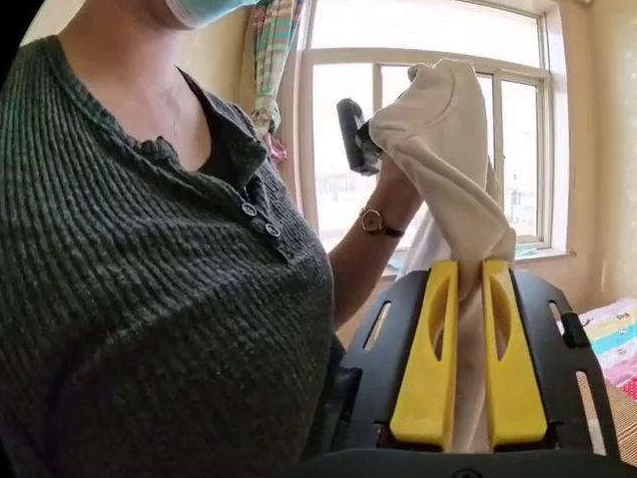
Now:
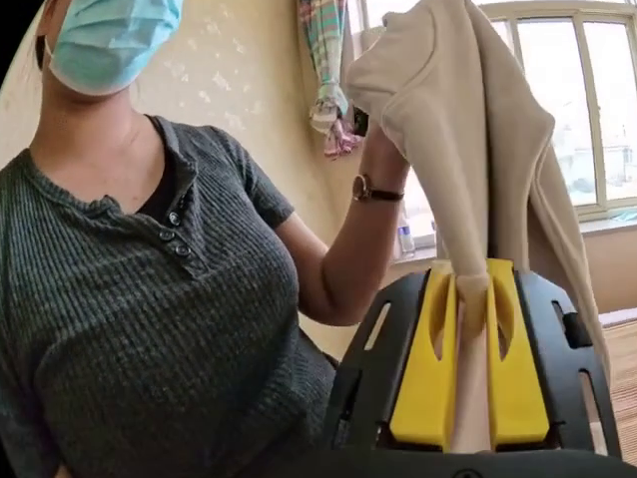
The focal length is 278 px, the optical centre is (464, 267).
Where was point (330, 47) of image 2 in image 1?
[276, 60]
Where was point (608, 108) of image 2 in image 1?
[511, 157]
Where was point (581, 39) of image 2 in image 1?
[497, 95]
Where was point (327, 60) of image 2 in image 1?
[271, 72]
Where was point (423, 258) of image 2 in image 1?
hidden
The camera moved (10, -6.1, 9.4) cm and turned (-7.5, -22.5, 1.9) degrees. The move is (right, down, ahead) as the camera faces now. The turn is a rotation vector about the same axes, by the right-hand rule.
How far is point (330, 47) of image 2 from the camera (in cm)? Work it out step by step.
In image 1: (276, 60)
Lens distortion: too large to triangulate
Estimated depth ≈ 104.6 cm
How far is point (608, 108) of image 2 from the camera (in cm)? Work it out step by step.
In image 1: (511, 157)
Lens distortion: too large to triangulate
Estimated depth ≈ 141.2 cm
